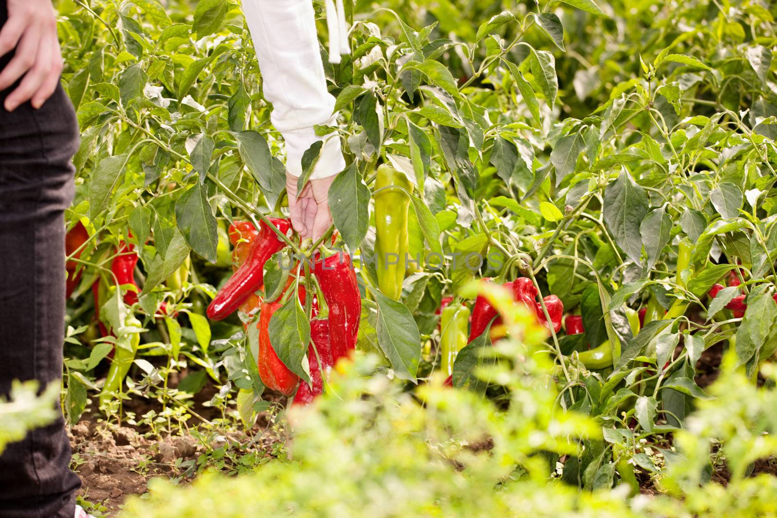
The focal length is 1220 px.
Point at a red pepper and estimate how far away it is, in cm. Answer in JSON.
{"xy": [340, 300], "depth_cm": 146.6}
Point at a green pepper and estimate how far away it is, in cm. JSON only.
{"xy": [392, 229], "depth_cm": 153.0}
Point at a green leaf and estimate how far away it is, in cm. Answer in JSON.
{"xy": [398, 336], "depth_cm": 144.5}
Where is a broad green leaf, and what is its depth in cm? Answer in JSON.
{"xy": [625, 213], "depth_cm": 151.4}
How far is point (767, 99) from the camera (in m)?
1.971
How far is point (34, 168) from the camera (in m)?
1.242
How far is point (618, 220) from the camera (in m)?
1.514
